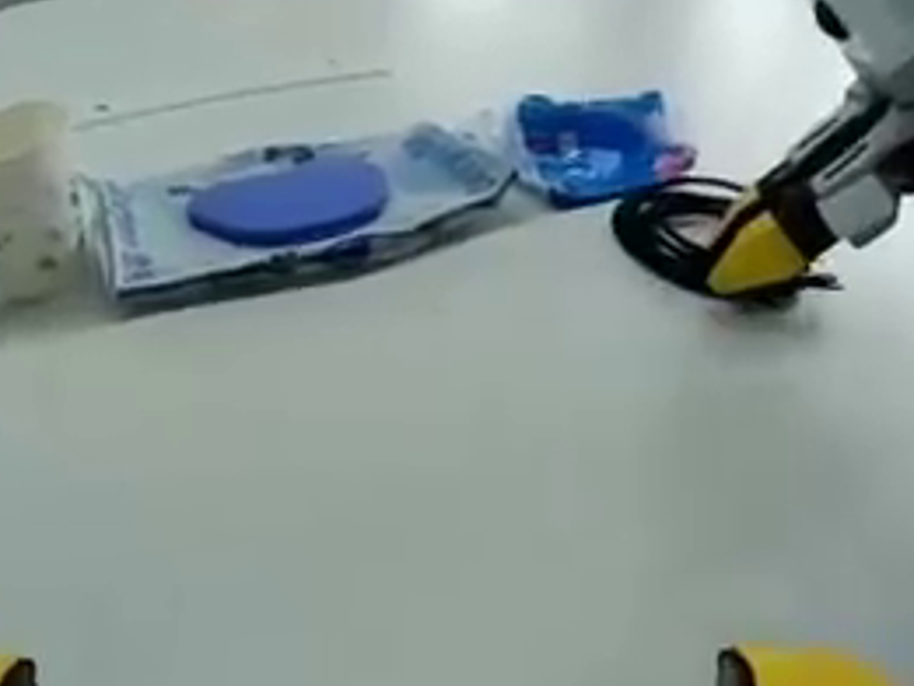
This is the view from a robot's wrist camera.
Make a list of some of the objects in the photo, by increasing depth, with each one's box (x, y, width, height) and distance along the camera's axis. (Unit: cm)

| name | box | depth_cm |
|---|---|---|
| black coiled cable | [609, 175, 228, 133] | 37.3 |
| blue oval object | [186, 158, 203, 90] | 38.3 |
| blue plastic packet | [508, 91, 185, 115] | 43.6 |

